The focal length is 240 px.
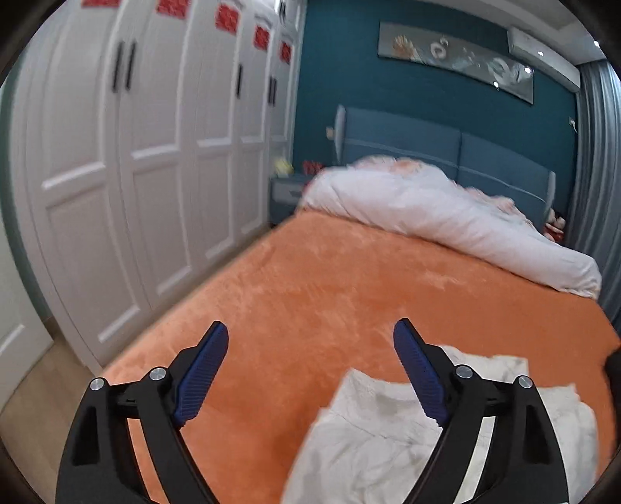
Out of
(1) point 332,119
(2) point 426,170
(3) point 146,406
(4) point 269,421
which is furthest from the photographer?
(1) point 332,119

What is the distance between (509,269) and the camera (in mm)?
726

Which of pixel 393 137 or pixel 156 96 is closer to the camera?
pixel 156 96

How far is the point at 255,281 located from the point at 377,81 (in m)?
1.828

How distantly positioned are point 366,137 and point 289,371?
66.18 inches

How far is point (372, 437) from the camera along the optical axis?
232 millimetres

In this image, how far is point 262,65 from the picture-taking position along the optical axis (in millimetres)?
1202

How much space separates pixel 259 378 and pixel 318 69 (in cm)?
219.4

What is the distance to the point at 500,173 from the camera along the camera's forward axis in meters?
1.280

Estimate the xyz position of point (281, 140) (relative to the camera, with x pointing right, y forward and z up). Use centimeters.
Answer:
(-24.9, 183.0, 100.8)

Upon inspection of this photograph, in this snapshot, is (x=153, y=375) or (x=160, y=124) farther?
(x=160, y=124)

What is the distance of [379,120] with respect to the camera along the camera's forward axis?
1.504 metres

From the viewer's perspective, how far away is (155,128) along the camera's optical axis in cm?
74.1

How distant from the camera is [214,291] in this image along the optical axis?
19.45 inches

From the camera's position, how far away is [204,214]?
1236 millimetres

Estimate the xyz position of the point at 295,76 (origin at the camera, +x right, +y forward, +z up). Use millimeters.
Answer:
(-132, 1626, 1589)

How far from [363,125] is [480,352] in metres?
1.663

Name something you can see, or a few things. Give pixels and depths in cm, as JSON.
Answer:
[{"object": "rolled white duvet", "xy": [446, 217], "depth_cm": 81.4}, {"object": "blue headboard", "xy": [446, 144], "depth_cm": 139.2}, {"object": "bedspread", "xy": [318, 295], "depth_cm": 52.8}, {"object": "garment", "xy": [373, 438], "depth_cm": 23.1}]
